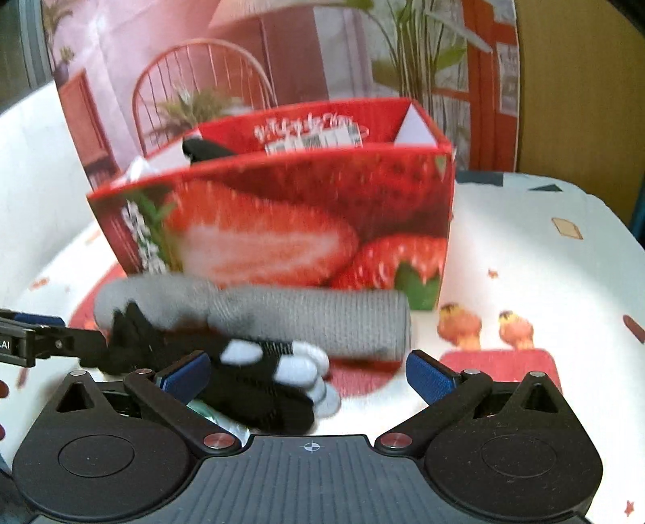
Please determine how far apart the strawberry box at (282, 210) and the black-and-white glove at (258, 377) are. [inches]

4.3

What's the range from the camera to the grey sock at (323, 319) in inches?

8.0

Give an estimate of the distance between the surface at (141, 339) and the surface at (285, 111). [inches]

12.8

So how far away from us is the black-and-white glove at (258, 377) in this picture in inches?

7.2

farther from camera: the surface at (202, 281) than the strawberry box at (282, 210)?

Yes

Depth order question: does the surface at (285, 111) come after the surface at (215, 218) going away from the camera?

Yes

